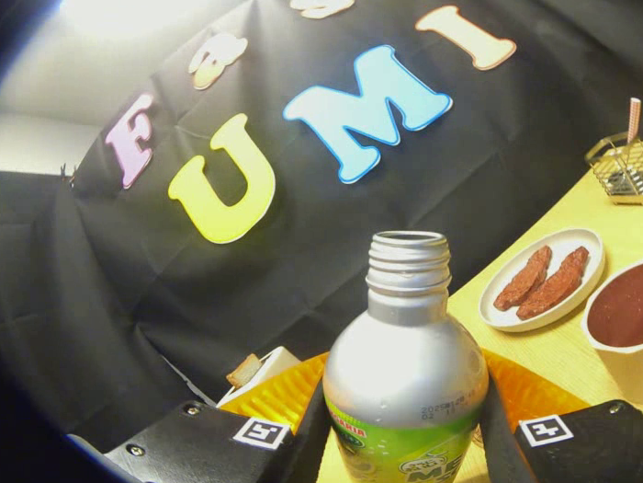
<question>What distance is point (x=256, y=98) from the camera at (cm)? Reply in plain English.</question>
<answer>Looks like 72.6 centimetres.</answer>
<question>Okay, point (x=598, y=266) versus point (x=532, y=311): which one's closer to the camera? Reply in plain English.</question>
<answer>Point (x=598, y=266) is nearer the lens.</answer>
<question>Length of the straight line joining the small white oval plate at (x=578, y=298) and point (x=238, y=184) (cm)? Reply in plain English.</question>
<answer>roughly 75.5 centimetres</answer>
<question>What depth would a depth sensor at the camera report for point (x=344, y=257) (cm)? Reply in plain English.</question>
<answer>Somewhere near 69.2 centimetres.</answer>
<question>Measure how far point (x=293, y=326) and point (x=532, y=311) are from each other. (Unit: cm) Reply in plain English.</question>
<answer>The distance is about 56.6 centimetres.</answer>
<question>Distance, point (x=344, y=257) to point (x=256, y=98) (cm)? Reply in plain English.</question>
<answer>Around 53.6 centimetres, point to point.</answer>
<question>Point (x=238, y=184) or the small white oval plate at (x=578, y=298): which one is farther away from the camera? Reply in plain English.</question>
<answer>I think point (x=238, y=184).</answer>
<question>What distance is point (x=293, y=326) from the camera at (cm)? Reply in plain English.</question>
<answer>74.2 centimetres or so.</answer>
